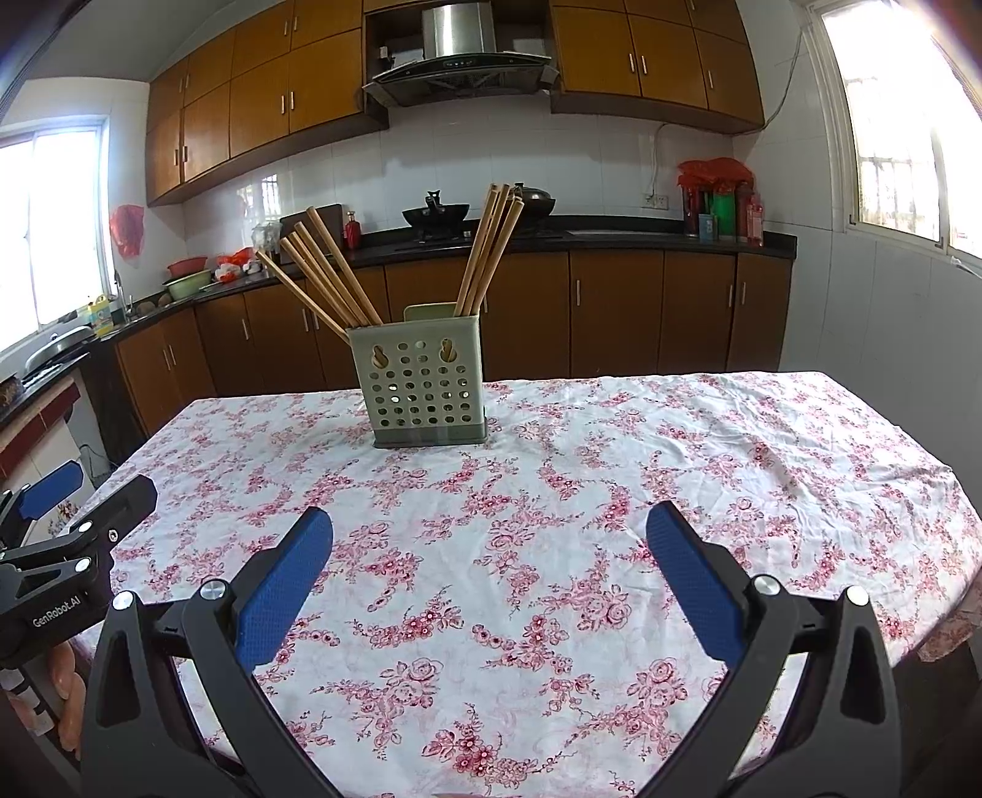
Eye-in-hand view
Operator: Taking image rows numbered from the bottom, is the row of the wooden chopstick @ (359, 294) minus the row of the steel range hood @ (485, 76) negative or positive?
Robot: Negative.
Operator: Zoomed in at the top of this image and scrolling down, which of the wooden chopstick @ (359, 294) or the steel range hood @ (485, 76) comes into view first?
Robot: The steel range hood.
